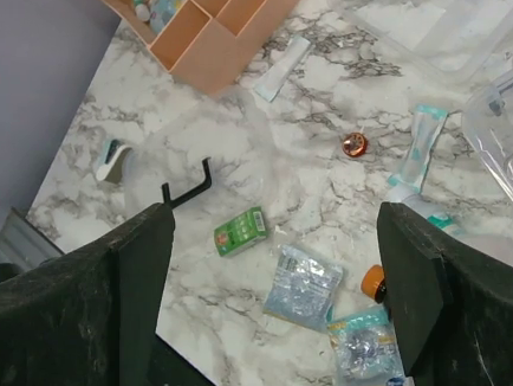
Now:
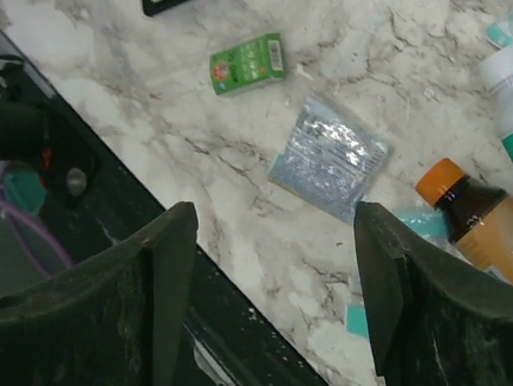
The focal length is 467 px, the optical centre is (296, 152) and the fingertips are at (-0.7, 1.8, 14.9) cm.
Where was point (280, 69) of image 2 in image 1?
[263, 230]
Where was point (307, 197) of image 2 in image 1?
[292, 318]
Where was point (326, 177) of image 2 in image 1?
[303, 298]
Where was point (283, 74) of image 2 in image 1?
[265, 233]
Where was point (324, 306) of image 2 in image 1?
out of view
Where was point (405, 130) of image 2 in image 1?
[353, 256]
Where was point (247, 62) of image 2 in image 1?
[240, 228]
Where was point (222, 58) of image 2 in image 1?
[223, 229]
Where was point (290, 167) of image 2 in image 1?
[277, 297]
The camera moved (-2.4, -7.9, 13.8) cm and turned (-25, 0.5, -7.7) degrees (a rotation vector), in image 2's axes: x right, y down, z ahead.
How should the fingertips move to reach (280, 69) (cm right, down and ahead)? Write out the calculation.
Same point in image 1: (263, 230)
Lens distortion: small
Corrected for the turn = (263, 230) rotated by (25, -0.5, 7.7) degrees = (262, 17)
Parallax in y = 17 - 69 = -52 px
Pixels from centre = 17 - 152 = -135 px
Depth = (focal length × move down - pixels from centre × move ahead) / parallax = (467 × (-7.9) - (-135) × 13.8) / (-52) = (-3689.3 - (-1863)) / (-52) = -1826.3 / (-52) = 35.1 cm
Right of the camera = (x - centre x) × depth / focal length = (280 - 296) × 35.1 / 467 = -1.2 cm
Down from the camera = (y - centre y) × depth / focal length = (69 - 152) × 35.1 / 467 = -6.2 cm
Offset = (right, down, depth) - fingertips = (-1.2, -6.2, 35.1) - (-0.7, 1.8, 14.9) = (-0.5, -8.0, 20.2) cm
Would the fingertips close on that exact spot? no
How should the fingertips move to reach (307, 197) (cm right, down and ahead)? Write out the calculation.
Same point in image 1: (292, 318)
Lens distortion: small
Corrected for the turn = (292, 318) rotated by (25, -0.5, 7.7) degrees = (281, 106)
Parallax in y = 106 - 197 = -91 px
Pixels from centre = 106 - 152 = -46 px
Depth = (focal length × move down - pixels from centre × move ahead) / parallax = (467 × (-7.9) - (-46) × 13.8) / (-91) = (-3689.3 - (-634.8)) / (-91) = -3054.5 / (-91) = 33.6 cm
Right of the camera = (x - centre x) × depth / focal length = (307 - 296) × 33.6 / 467 = 0.8 cm
Down from the camera = (y - centre y) × depth / focal length = (197 - 152) × 33.6 / 467 = 3.2 cm
Offset = (right, down, depth) - fingertips = (0.8, 3.2, 33.6) - (-0.7, 1.8, 14.9) = (1.5, 1.4, 18.7) cm
Would the fingertips close on that exact spot? no
